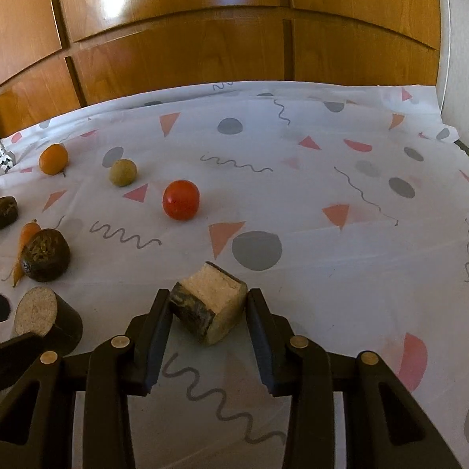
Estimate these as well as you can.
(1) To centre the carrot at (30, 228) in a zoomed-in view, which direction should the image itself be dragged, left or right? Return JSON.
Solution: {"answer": "right"}
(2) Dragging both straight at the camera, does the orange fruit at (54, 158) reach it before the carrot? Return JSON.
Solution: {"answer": "no"}
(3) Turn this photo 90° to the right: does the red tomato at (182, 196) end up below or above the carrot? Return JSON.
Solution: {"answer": "below"}
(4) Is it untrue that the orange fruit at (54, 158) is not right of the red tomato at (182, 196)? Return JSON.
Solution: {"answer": "no"}
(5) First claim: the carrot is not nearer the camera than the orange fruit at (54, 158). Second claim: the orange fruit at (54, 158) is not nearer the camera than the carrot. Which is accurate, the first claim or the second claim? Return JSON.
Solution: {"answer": "the second claim"}
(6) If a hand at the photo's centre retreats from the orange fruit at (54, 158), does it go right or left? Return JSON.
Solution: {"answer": "right"}
